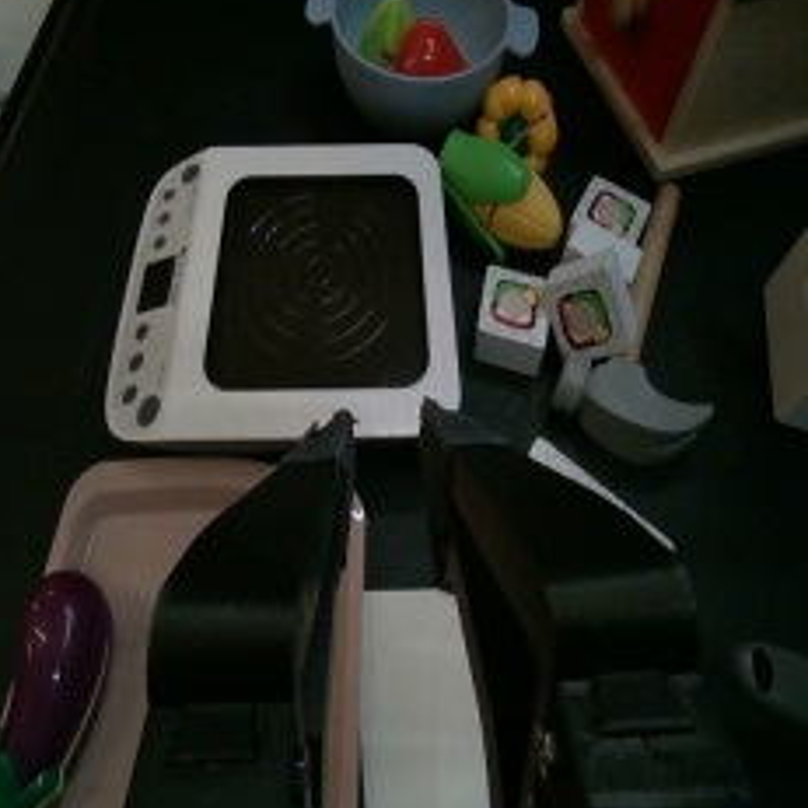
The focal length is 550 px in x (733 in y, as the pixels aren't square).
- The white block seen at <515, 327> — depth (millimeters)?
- 295 millimeters.
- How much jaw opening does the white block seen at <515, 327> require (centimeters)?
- 3.5 centimeters.
